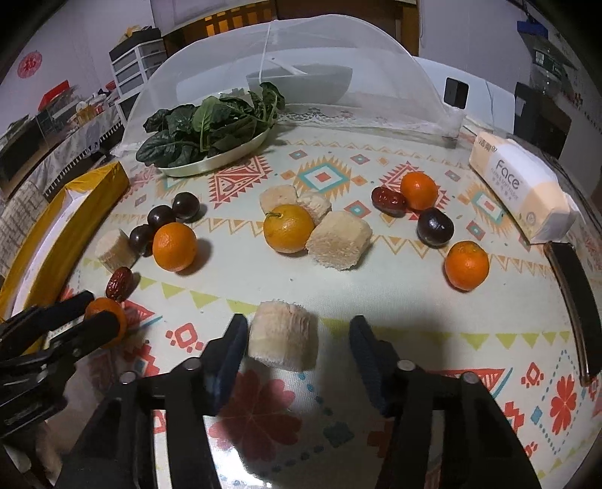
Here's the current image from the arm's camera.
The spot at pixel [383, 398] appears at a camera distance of 2.5 inches.
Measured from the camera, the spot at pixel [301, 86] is 10.3 inches away.
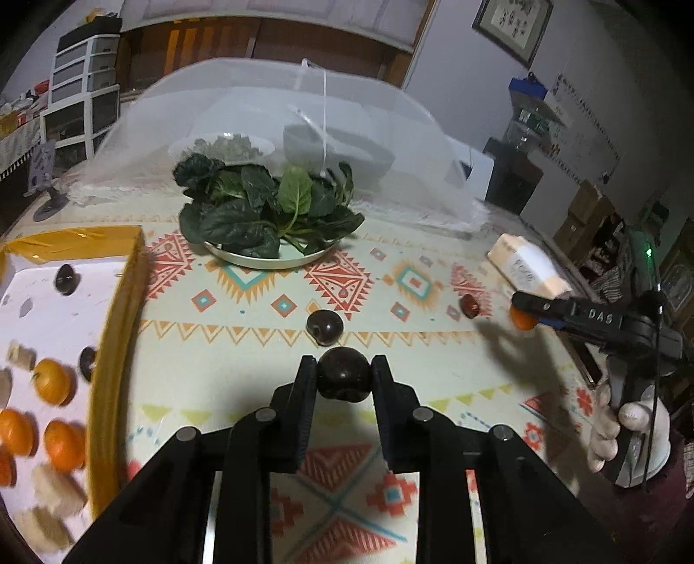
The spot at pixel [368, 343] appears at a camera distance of 8.8 inches.
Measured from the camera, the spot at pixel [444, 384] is 8.4 inches away.
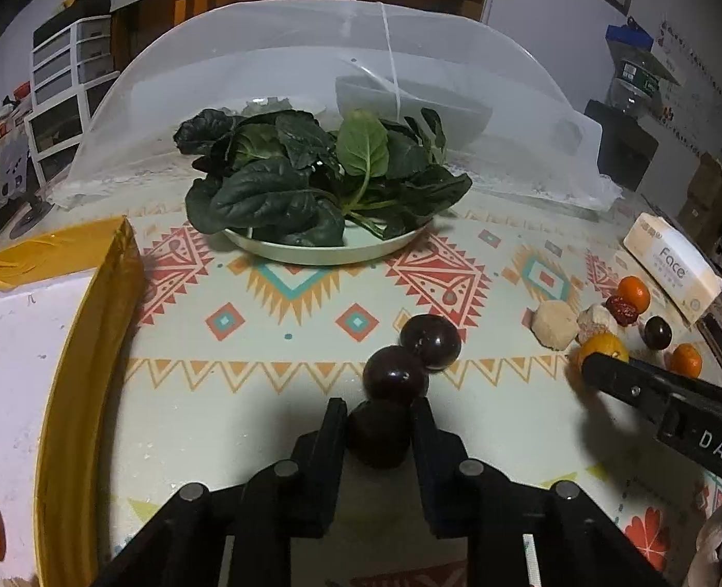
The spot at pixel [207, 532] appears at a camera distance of 2.2 inches.
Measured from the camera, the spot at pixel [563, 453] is 4.7 inches away.
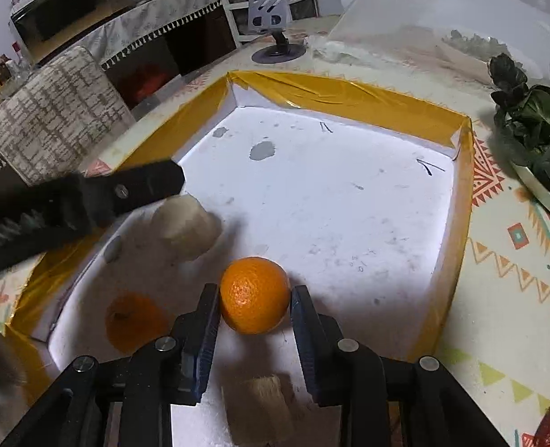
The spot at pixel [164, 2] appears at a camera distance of 34.2 inches.
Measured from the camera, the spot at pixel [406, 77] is 10.5 inches away.
